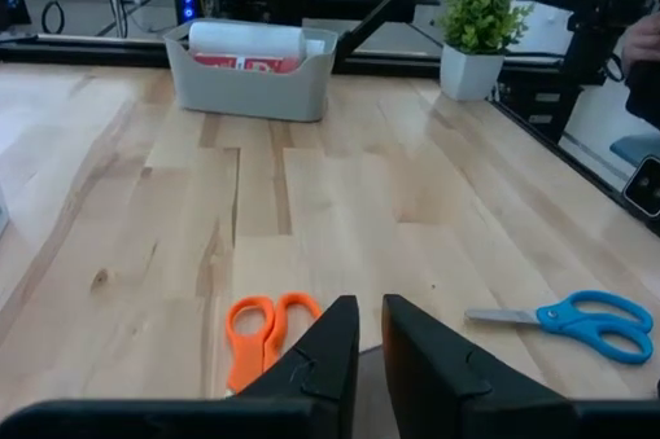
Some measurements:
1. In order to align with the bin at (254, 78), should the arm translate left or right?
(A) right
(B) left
B
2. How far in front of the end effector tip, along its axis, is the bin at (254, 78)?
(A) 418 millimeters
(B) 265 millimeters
A
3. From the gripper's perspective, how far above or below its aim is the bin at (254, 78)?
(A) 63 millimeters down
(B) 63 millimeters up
B
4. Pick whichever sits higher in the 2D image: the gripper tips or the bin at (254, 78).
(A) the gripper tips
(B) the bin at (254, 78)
B
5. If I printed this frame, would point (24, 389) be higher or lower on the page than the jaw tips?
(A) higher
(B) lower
B
